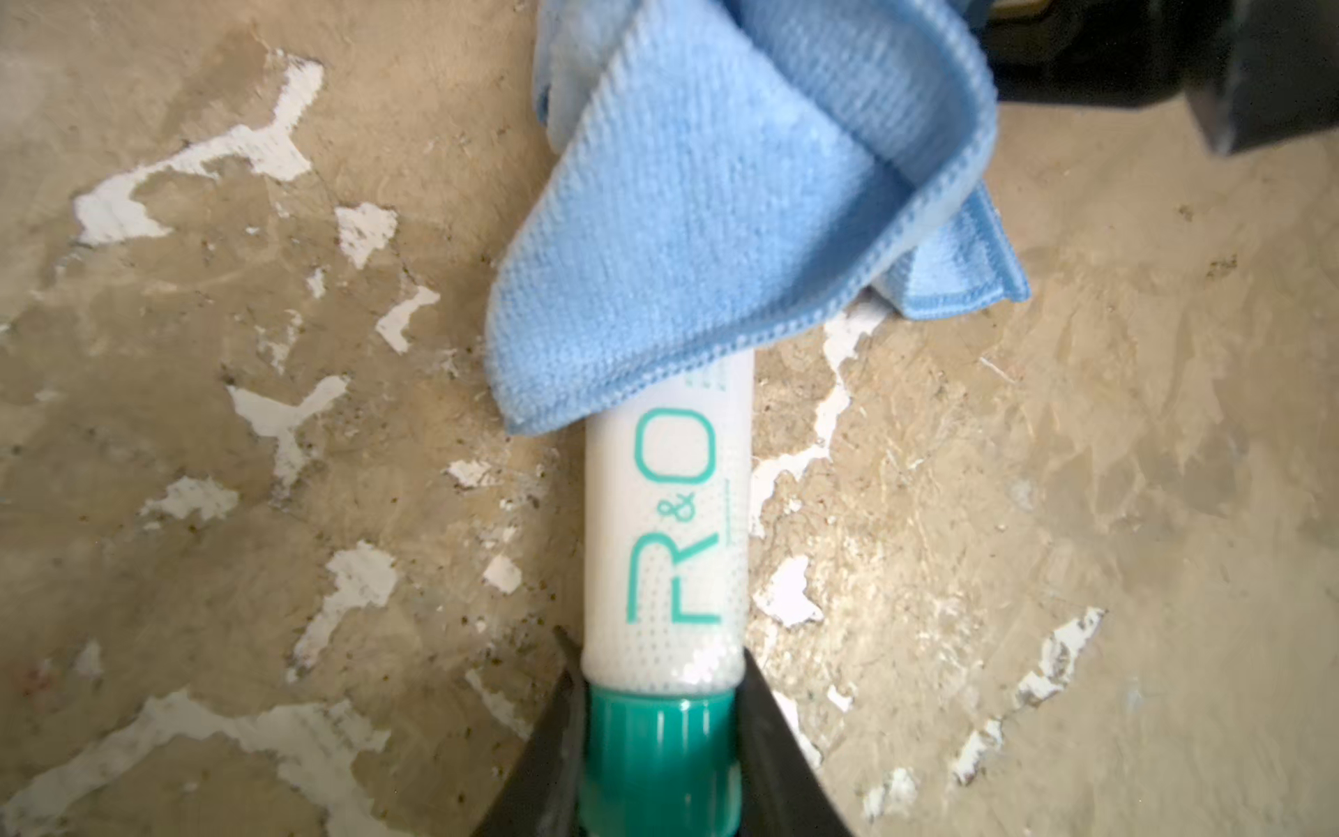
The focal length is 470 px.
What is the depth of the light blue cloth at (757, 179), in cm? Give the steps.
Real size ~ 7.2 cm
Opposite edges: (527, 219), (994, 140)
Apparent size = sqrt((994 - 527)**2 + (219 - 140)**2) = 474 px
Distance = focal length * real size / apparent size = 470 * 7.2 / 474 = 7.1 cm
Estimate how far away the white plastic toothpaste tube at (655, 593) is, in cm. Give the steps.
Real size ~ 2.7 cm
Opposite edges: (585, 592), (746, 595)
Apparent size = sqrt((746 - 585)**2 + (595 - 592)**2) = 161 px
Distance = focal length * real size / apparent size = 470 * 2.7 / 161 = 7.9 cm
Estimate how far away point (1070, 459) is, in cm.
13.5
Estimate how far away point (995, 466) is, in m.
0.130
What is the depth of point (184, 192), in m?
0.105
